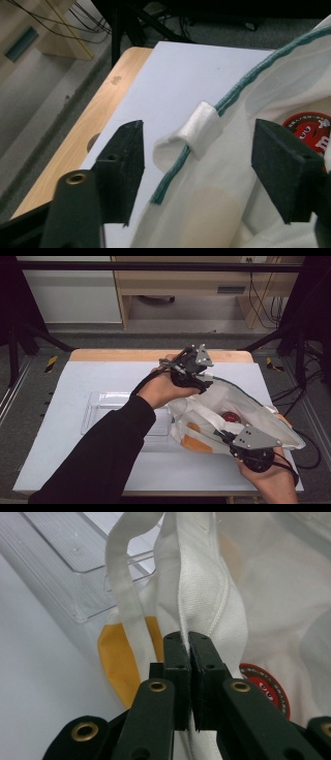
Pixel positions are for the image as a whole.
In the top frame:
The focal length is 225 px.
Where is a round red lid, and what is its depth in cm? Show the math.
Position in the image: (312, 128)
Edges: (297, 113), (328, 138)
Size in pixels = √((328 − 297)² + (138 − 113)²) = 40 px
True size ≈ 3.9 cm
Depth = focal length × true size / size in pixels = 225 × 3.9 / 40 = 21.9 cm
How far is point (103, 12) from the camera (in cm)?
121.0
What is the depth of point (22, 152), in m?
1.30
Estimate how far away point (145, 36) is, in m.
1.42
